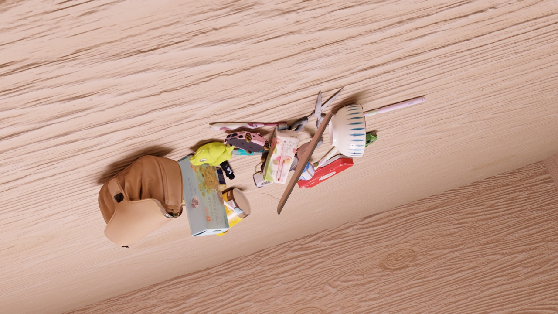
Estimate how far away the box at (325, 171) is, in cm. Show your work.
Edge pixels: (298, 186), (351, 157)
True span ≈ 19.5 cm
Span in pixels = √((351 − 298)² + (186 − 157)²) = 60 px
Focal length ≈ 400 px
Depth = focal length × true span / span in pixels = 400 × 19.5 / 60 = 130.0 cm
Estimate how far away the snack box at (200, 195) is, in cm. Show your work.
Edge pixels: (190, 155), (207, 235)
True span ≈ 18.1 cm
Span in pixels = √((207 − 190)² + (235 − 155)²) = 82 px
Depth = focal length × true span / span in pixels = 400 × 18.1 / 82 = 88.3 cm
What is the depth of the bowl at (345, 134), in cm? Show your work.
Edge pixels: (349, 104), (349, 156)
True span ≈ 11.4 cm
Span in pixels = 156 − 104 = 52 px
Depth = focal length × true span / span in pixels = 400 × 11.4 / 52 = 87.7 cm
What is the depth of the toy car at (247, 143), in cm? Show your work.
Edge pixels: (225, 138), (269, 144)
True span ≈ 9.5 cm
Span in pixels = √((269 − 225)² + (144 − 138)²) = 44 px
Depth = focal length × true span / span in pixels = 400 × 9.5 / 44 = 86.4 cm
